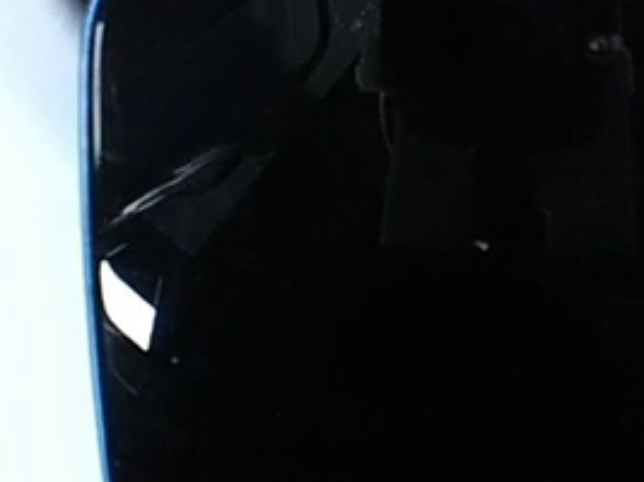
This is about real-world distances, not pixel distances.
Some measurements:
Prompt: Measure the straight-line distance from point (3, 119) to point (119, 362).
Response: 29 mm

Prompt: What distance is point (514, 140) from the camera at?
Response: 72 mm

Prompt: Judge whether point (83, 230) lies more than 140 mm away from the camera.
Response: No

Prompt: Estimate how far point (514, 140) lies from point (83, 230) in the physical scene.
Response: 45 mm

Prompt: Judging from the image, how far is point (88, 232) from point (633, 353)?
Response: 56 mm

Prompt: How far away from the viewer does point (3, 119) sit?
Response: 86 mm

